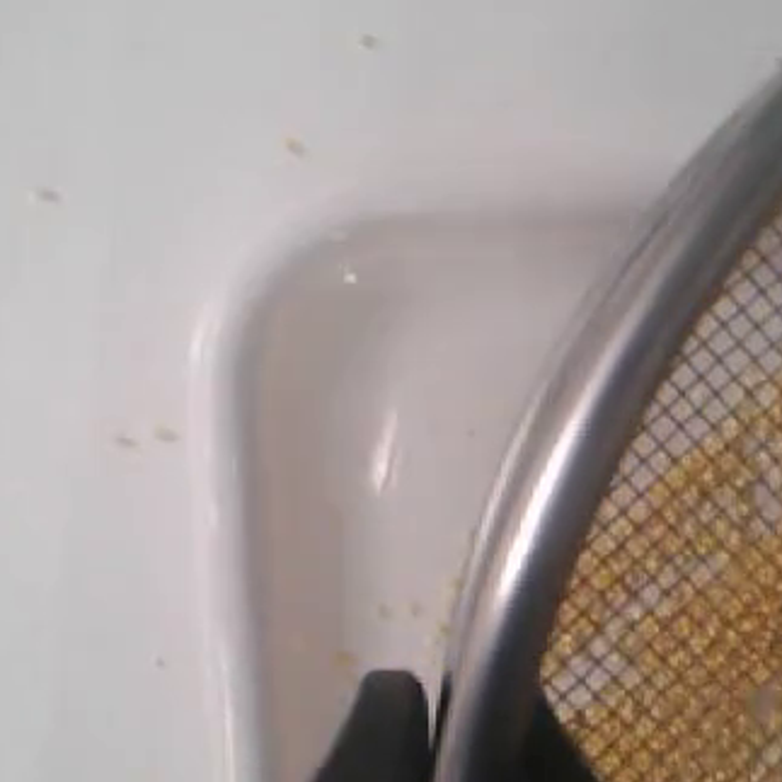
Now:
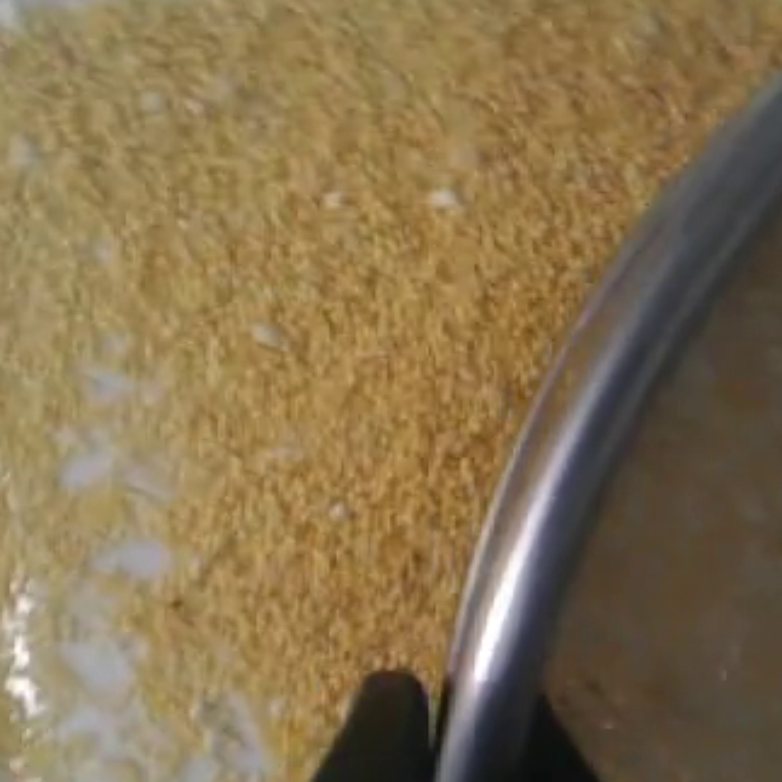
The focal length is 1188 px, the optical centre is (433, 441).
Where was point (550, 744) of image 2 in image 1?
on the gripper
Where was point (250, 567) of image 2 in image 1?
hidden
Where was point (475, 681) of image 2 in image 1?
moved
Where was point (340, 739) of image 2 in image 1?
on the gripper
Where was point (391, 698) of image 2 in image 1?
on the gripper
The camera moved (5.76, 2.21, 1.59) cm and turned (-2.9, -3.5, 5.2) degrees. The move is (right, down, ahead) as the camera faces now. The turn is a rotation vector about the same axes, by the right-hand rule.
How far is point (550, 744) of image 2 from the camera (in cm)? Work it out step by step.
Same point in image 1: it moves with the camera, so can't triangulate
Depth: about 9.9 cm
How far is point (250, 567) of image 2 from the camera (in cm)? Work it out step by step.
Same point in image 1: hidden, so can't triangulate
Depth: about 16.6 cm
